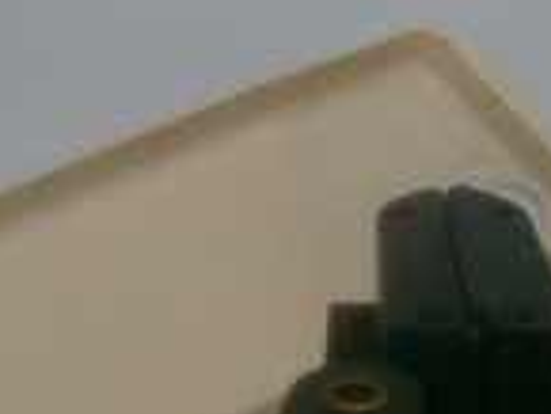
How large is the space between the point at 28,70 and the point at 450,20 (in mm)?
119

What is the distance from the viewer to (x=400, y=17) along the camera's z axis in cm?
23.9

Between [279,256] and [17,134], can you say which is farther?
[17,134]

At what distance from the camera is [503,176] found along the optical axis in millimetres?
203

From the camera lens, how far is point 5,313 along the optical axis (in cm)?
19.1

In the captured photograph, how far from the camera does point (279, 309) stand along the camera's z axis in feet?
0.611

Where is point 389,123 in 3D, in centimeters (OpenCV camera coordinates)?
(3.0, -2.2, 21.6)

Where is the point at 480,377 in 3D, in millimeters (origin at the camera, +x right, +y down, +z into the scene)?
(19, 15, 73)

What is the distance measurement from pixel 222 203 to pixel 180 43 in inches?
2.30

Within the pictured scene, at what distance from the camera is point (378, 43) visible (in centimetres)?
22.7

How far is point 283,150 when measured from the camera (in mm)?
213

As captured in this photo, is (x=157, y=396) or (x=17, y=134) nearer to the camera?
(x=157, y=396)

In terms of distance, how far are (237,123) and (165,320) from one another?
0.193 feet

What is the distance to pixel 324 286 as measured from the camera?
188 millimetres

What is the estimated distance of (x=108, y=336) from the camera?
18.5 cm

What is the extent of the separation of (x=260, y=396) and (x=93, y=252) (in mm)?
55

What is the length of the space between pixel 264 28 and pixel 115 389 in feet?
0.370

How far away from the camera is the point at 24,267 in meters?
0.198

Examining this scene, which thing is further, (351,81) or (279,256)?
(351,81)

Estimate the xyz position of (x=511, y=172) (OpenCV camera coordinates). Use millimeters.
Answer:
(60, -9, 204)

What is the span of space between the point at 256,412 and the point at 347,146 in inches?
2.94
